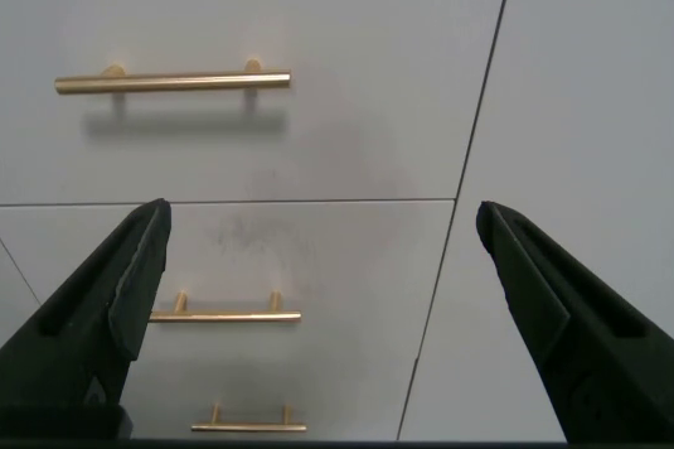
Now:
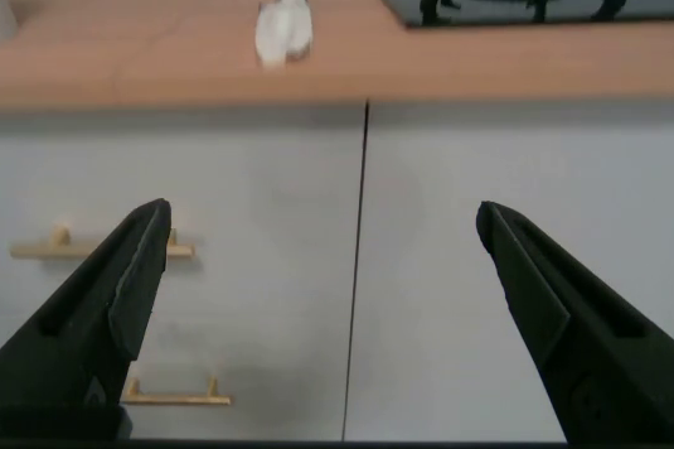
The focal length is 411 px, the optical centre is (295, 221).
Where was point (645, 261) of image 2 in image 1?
out of view
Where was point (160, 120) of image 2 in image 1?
out of view
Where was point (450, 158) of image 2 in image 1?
out of view
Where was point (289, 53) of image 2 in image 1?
out of view
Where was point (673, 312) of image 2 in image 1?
out of view
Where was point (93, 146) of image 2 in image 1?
out of view
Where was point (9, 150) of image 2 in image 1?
out of view
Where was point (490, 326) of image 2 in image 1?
[592, 234]
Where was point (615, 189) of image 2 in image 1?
out of view
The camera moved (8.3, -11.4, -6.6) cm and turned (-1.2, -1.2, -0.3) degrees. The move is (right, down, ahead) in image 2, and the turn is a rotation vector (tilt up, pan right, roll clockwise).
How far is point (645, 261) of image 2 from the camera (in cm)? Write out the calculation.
Match in image 1: out of view, so can't triangulate
Depth ≈ 39.1 cm
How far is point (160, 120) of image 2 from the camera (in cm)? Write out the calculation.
Match in image 1: out of view, so can't triangulate
Depth ≈ 29.2 cm
